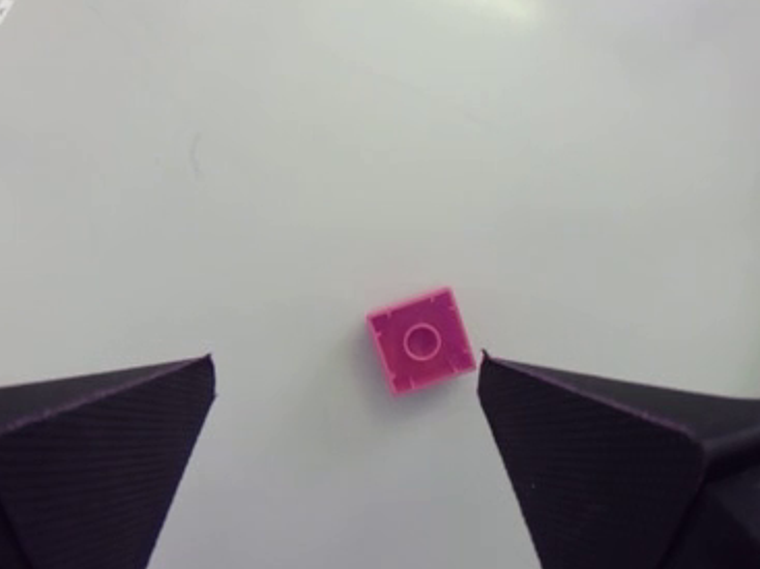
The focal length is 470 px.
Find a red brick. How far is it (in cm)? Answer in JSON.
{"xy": [419, 342], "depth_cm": 16.4}
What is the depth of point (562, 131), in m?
0.184
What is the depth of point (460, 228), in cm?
18.5
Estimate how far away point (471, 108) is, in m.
0.187
